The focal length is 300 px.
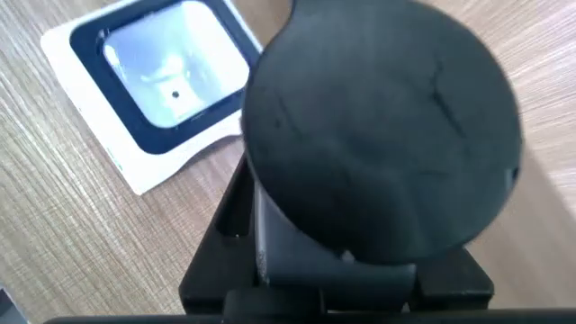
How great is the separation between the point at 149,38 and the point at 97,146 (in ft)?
0.285

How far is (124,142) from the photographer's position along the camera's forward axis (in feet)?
0.501

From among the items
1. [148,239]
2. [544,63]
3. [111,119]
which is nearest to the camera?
[111,119]

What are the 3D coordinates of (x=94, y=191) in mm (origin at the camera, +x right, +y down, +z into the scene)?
(-130, 20, 194)

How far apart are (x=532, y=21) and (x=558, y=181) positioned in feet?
0.626

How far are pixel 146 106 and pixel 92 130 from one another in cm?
7.3

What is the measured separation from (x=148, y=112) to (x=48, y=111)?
93 millimetres

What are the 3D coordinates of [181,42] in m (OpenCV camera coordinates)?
(-0.063, -0.069, 0.170)

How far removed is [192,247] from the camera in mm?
208

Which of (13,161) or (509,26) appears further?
(509,26)

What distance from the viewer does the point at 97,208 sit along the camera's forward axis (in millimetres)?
193

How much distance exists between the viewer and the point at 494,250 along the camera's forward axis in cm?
30.3

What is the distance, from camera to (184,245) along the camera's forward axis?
0.678 feet

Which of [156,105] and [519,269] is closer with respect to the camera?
[156,105]

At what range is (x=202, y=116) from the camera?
0.166 meters

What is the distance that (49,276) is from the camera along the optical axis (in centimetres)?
17.7

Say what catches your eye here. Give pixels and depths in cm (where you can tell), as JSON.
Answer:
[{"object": "scanner", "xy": [171, 81], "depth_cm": 16.4}, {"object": "cap", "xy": [382, 135]}]

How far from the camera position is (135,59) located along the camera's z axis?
161 millimetres
